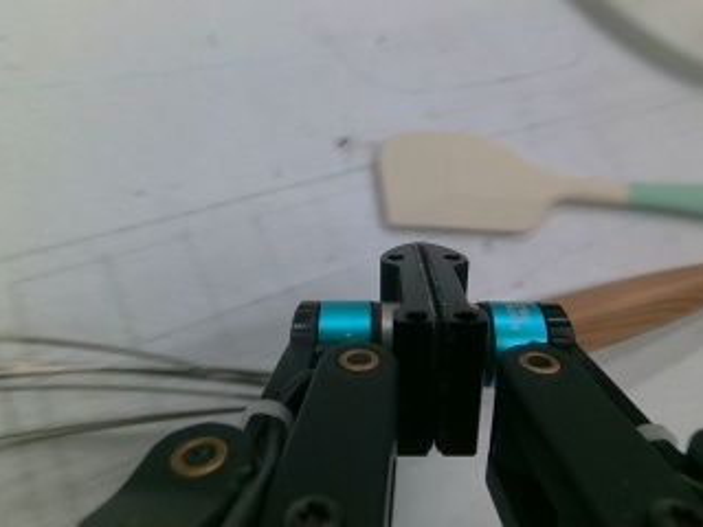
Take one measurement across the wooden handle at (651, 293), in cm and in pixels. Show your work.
Real size ~ 1.8 cm
Edges: (647, 275), (660, 326)
Apparent size = sqrt((660 - 647)**2 + (326 - 275)**2) = 53 px
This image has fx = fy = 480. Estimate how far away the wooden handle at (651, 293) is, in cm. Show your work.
Distance from the camera = focal length * real size / apparent size = 480 * 1.8 / 53 = 16.3 cm
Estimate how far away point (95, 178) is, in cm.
12.5
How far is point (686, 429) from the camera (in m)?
0.154
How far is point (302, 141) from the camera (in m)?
0.154
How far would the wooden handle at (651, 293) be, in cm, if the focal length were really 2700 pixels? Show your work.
Distance from the camera = focal length * real size / apparent size = 2700 * 1.8 / 53 = 91.7 cm
